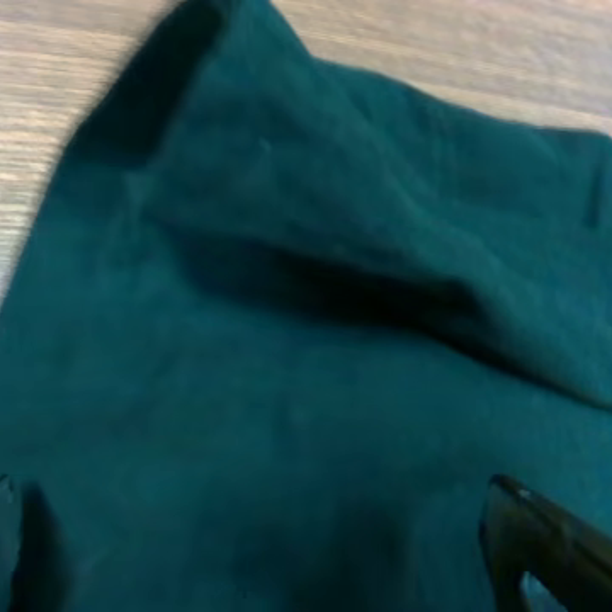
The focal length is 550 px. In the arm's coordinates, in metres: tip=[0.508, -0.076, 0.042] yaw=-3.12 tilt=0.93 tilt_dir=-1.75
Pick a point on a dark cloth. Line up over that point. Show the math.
Dark cloth: at (374, 296)
Where the gripper would land: (200, 524)
Error right in the image ~ 0.053 m
Error up in the image ~ 0.070 m
Image right, in the arm's axes = (cos(yaw), sin(yaw)) = (cos(-3.12), sin(-3.12)) = (-1.000, -0.022)
Image up, in the arm's axes = (-sin(yaw), cos(yaw)) = (0.022, -1.000)
Move = error right * image right + error up * image up = 0.053 * (-1.000, -0.022) + 0.070 * (0.022, -1.000) = (-0.051, -0.071) m
Goal = tip + move = (0.508, -0.076) + (-0.051, -0.071) = (0.457, -0.147) m
Length of the move = sqrt((-0.051)**2 + (-0.071)**2) = 0.087 m
Lined up before the move (within 0.02 m)? 0.087 >= 0.02, so no
